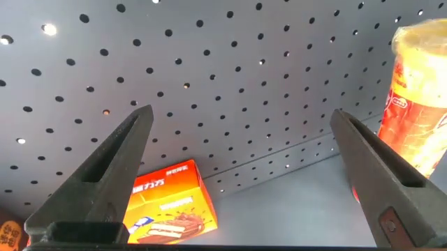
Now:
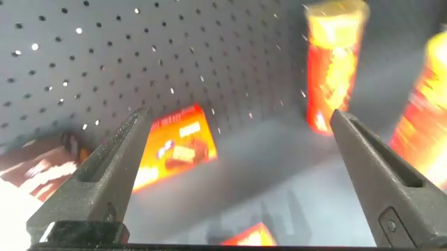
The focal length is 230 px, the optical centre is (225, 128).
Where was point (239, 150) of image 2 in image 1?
[249, 225]
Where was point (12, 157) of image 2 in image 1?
out of view
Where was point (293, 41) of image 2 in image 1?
[347, 75]
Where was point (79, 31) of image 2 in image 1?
out of view
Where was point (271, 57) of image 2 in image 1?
[310, 97]
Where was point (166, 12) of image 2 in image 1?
[139, 24]
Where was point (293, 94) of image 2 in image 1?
[333, 144]
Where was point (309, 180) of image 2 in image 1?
out of view
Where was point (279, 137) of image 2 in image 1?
[310, 212]
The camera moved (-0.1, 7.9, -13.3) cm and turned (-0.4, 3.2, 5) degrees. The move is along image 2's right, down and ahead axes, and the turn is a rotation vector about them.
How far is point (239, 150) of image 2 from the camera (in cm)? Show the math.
Same point in image 1: (249, 225)
Lens distortion: small
Corrected for the turn = (249, 225) rotated by (0.4, -3.2, -5) degrees = (244, 221)
Disparity in y = 221 - 150 = 71 px
Pixels from centre = 221 - 128 = 93 px
Depth = (focal length · move down - pixels from centre · move ahead) / disparity = (230 · 7.9 - 93 · (-13.3)) / 71 = (1817 - (-1236.9)) / 71 = 3053.9 / 71 = 43.0 cm
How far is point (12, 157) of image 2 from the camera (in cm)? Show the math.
Same point in image 1: out of view, so can't triangulate
Depth by eye ≈ 30.0 cm
